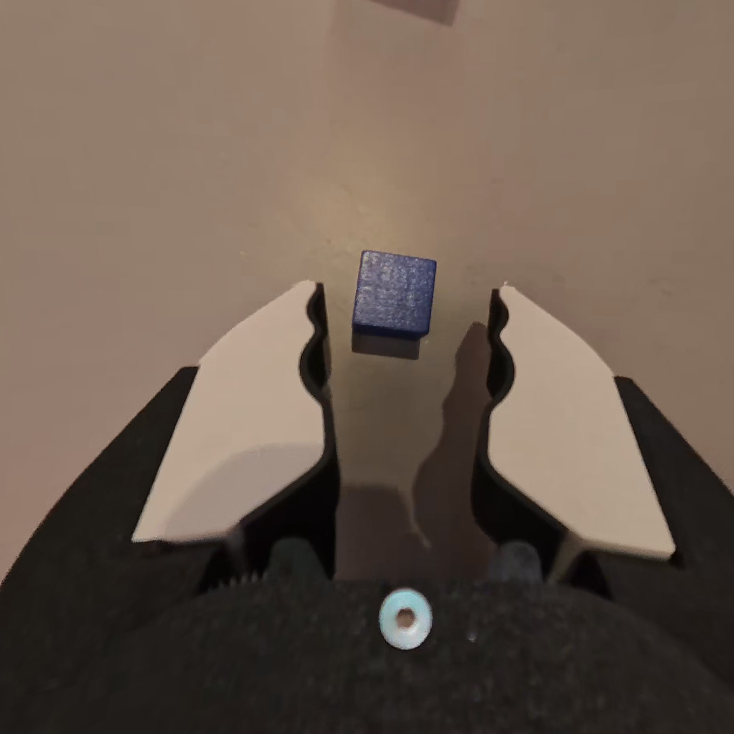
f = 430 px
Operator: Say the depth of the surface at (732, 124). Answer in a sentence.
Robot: The image puts the surface at (732, 124) at a depth of 6.6 in.
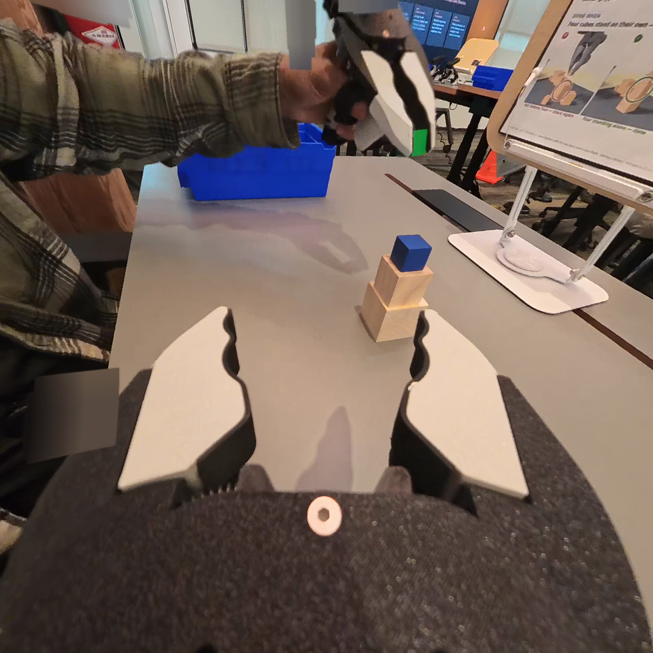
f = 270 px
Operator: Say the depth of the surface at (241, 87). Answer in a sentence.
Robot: The image puts the surface at (241, 87) at a depth of 11.8 in.
